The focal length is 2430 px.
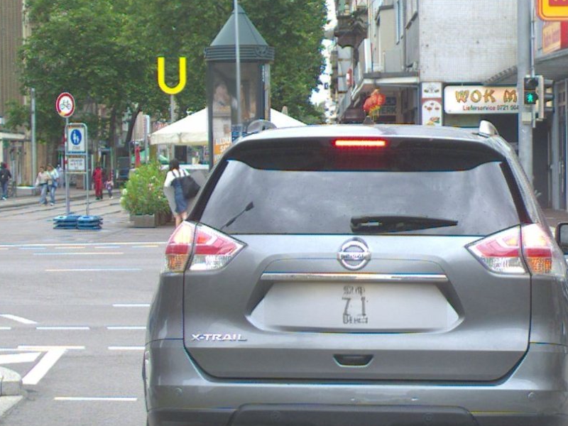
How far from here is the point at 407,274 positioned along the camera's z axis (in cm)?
908

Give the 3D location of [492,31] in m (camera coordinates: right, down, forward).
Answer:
(5.41, -4.67, 62.99)

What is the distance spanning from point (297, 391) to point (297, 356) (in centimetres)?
13

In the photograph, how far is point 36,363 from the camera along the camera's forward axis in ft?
59.9

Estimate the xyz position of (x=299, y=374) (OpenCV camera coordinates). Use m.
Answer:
(0.06, 0.60, 9.15)

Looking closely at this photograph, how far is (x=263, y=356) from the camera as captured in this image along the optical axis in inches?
360

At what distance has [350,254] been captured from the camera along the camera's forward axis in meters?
9.20

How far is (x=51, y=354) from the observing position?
1889 centimetres

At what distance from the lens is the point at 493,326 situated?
30.0 ft

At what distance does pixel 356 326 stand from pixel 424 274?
1.06ft

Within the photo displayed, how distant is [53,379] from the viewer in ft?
55.9

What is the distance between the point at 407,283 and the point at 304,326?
42 centimetres

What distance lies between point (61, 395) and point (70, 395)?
0.06 metres

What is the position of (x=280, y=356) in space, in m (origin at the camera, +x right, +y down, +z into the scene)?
(-0.01, 0.54, 9.20)

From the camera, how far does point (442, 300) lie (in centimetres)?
917

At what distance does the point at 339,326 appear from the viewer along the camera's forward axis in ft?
30.0
